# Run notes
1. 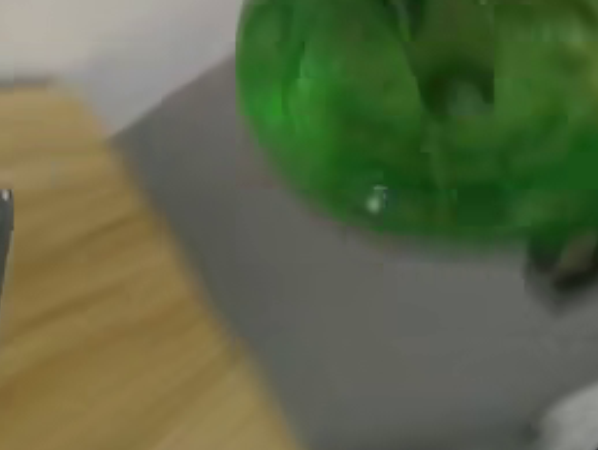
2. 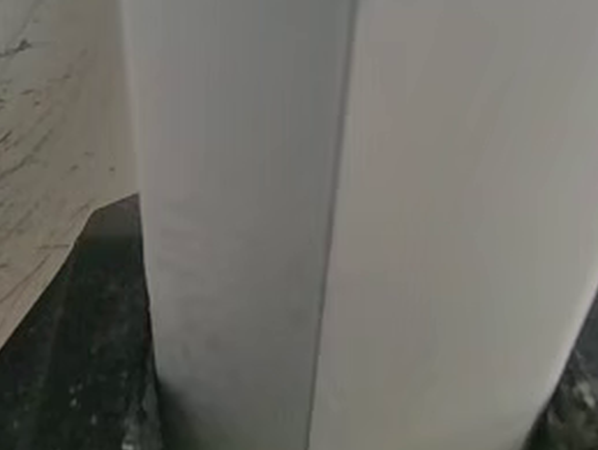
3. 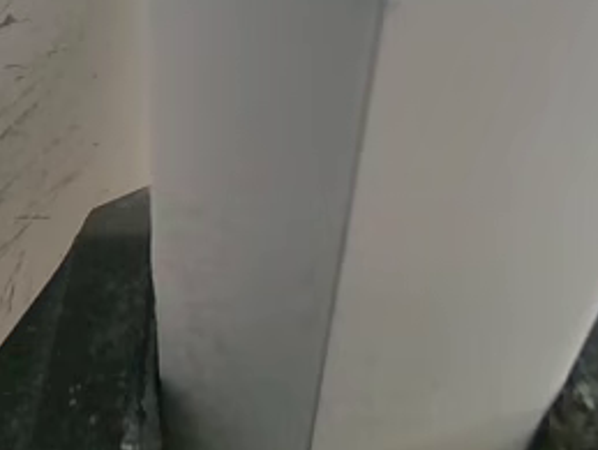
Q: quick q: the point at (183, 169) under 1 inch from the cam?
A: No
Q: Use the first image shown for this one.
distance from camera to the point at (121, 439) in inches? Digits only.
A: 15.4
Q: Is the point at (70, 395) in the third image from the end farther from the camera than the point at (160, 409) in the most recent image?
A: Yes
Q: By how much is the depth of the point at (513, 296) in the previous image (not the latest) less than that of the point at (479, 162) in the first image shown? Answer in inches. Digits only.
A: 1.2
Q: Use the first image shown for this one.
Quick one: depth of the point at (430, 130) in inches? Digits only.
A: 3.5
